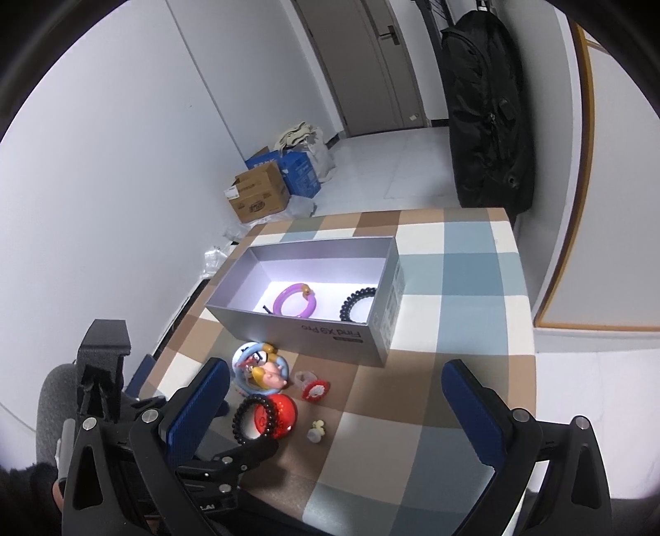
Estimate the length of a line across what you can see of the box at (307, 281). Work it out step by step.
Real span ≈ 11.3 cm
Endpoints: (294, 351), (315, 240)
Apparent span = √((315 − 294)² + (351 − 240)²) = 113 px
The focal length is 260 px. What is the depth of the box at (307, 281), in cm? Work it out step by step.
Depth = focal length × real span ÷ apparent span = 260 × 11.3 ÷ 113 = 26.0 cm
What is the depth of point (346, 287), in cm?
28.1
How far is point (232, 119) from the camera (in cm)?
115.0
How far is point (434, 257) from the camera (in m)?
0.270
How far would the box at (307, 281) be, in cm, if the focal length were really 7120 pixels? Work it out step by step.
Depth = focal length × real span ÷ apparent span = 7120 × 11.3 ÷ 113 = 712.0 cm
